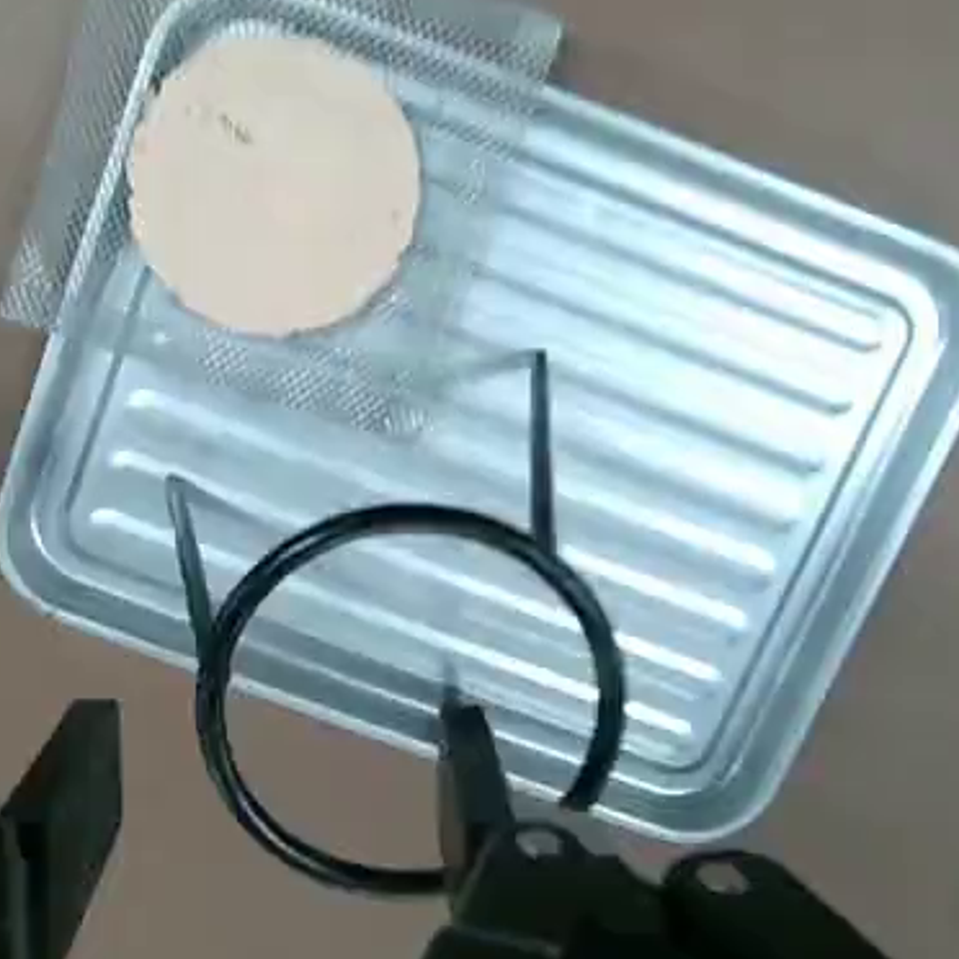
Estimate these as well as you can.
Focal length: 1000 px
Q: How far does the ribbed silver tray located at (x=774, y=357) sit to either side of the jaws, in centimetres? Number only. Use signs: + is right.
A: 13.7
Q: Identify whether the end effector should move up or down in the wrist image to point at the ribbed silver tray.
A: up
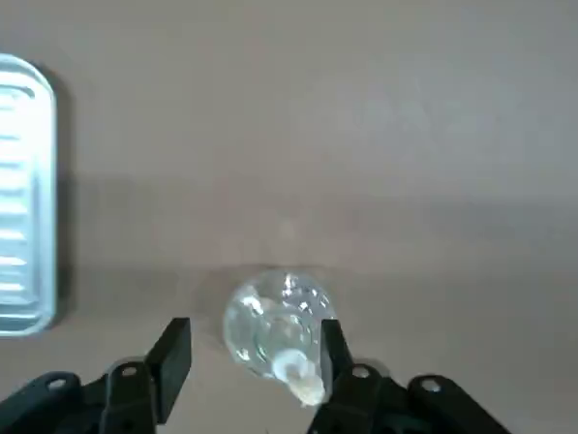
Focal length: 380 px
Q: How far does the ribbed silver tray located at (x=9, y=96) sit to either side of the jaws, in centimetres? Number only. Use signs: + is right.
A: -18.2
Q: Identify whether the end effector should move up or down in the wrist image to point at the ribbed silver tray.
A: up
